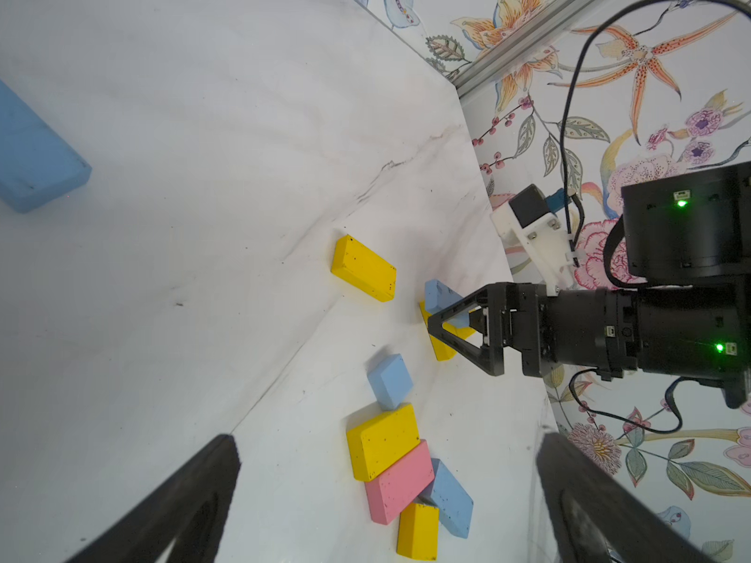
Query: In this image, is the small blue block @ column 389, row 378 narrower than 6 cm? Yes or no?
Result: yes
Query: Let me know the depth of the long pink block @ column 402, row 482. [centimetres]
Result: Maybe 22.7 cm.
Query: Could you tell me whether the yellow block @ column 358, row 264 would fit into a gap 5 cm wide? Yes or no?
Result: yes
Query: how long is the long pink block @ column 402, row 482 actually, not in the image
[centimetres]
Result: Looks like 5.9 cm.
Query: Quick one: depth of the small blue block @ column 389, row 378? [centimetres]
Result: 24.8 cm.
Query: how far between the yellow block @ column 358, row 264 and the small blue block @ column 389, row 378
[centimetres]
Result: 8.8 cm or so.
